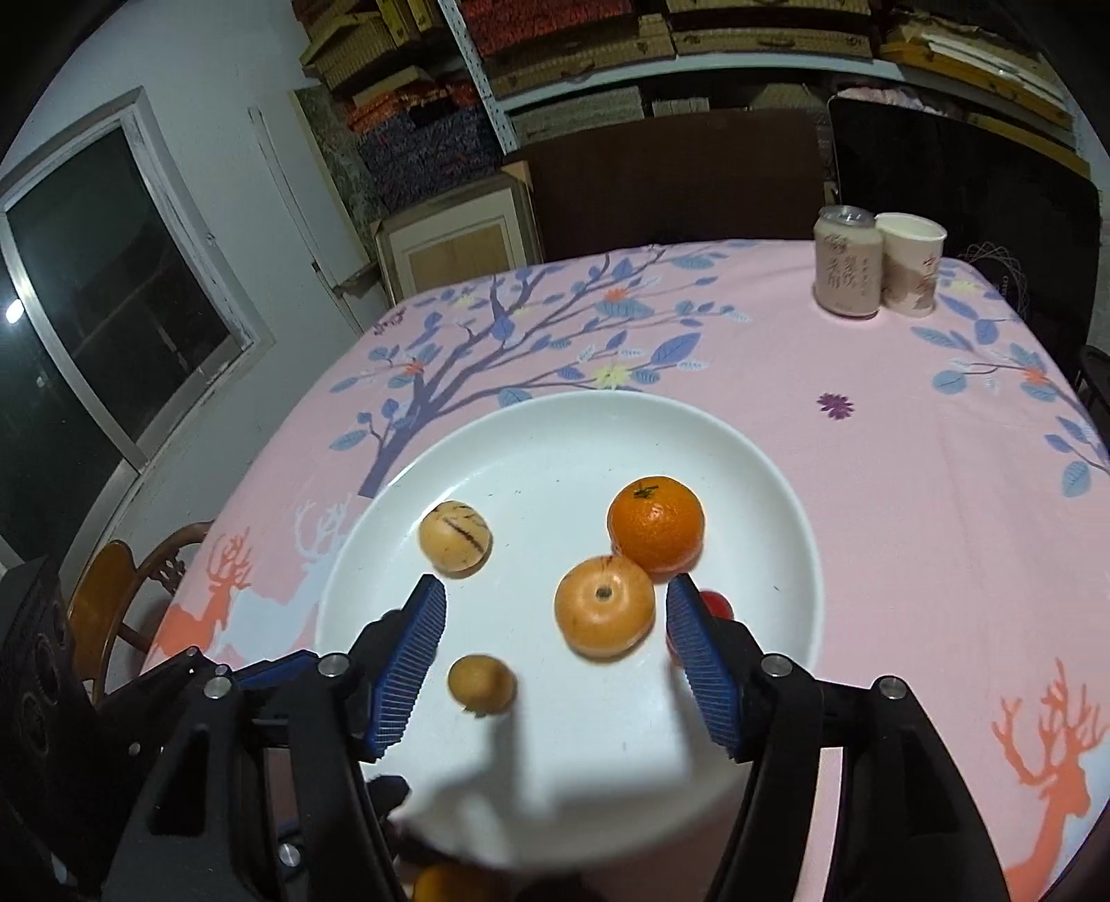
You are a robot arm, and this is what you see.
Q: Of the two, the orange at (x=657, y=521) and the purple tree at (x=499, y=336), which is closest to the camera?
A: orange
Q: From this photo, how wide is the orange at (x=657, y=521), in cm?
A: 4.6
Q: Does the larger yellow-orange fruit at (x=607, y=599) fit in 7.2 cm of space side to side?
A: yes
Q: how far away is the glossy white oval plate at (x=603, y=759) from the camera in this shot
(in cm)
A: 15.1
